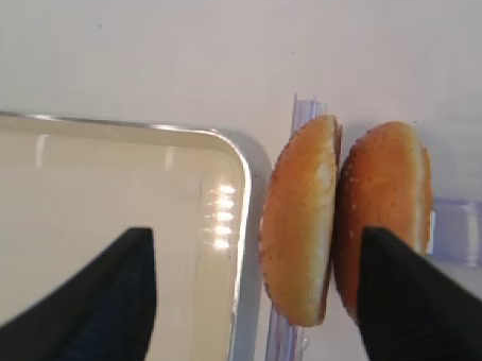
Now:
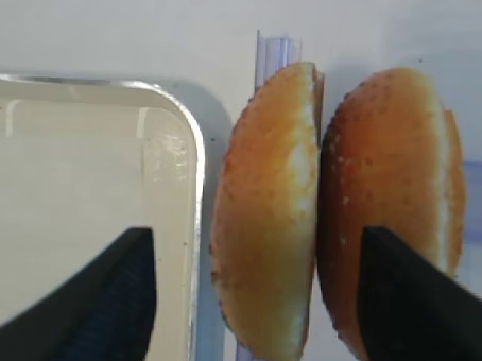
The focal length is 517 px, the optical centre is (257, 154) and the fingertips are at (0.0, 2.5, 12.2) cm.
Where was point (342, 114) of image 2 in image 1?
[353, 151]
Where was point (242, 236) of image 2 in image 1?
[284, 221]
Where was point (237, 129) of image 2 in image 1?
[281, 157]
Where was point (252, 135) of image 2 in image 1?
[292, 158]
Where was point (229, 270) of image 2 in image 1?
[274, 246]
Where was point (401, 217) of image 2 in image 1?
[390, 215]
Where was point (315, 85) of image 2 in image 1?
[336, 129]
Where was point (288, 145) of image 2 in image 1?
[316, 163]
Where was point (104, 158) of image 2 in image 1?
[171, 186]
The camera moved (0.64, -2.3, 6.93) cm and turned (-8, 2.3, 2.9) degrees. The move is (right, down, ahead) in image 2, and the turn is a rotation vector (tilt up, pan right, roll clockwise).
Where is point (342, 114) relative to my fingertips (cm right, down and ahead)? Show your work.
Same point in image 1: (353, 151)
Lens distortion: small
With the camera's turn undone = (353, 151) rotated by (8, -2.3, -2.9) degrees = (330, 74)
Disparity in y = 74 - 114 = -40 px
Pixels from centre = 74 - 154 = -80 px
Depth = (focal length × move down - pixels from centre × move ahead) / disparity = (517 × (-2.3) - (-80) × 6.93) / (-40) = (-1189.1 - (-554.4)) / (-40) = -634.7 / (-40) = 15.9 cm
Right of the camera = (x - centre x) × depth / focal length = (342 - 257) × 15.9 / 517 = 2.6 cm
Down from the camera = (y - centre y) × depth / focal length = (114 - 154) × 15.9 / 517 = -1.2 cm
Offset = (right, down, depth) - fingertips = (2.6, -1.2, 15.9) - (0.0, 2.5, 12.2) = (2.6, -3.7, 3.7) cm
Between the fingers? no
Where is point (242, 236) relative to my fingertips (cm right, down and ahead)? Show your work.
Same point in image 1: (284, 221)
Lens distortion: small
With the camera's turn undone = (284, 221) rotated by (8, -2.3, -2.9) degrees = (265, 148)
Disparity in y = 148 - 236 = -88 px
Pixels from centre = 148 - 154 = -6 px
Depth = (focal length × move down - pixels from centre × move ahead) / disparity = (517 × (-2.3) - (-6) × 6.93) / (-88) = (-1189.1 - (-41.58)) / (-88) = -1147.52 / (-88) = 13.0 cm
Right of the camera = (x - centre x) × depth / focal length = (242 - 257) × 13.0 / 517 = -0.4 cm
Down from the camera = (y - centre y) × depth / focal length = (236 - 154) × 13.0 / 517 = 2.1 cm
Offset = (right, down, depth) - fingertips = (-0.4, 2.1, 13.0) - (0.0, 2.5, 12.2) = (-0.4, -0.4, 0.8) cm
Between the fingers? maybe
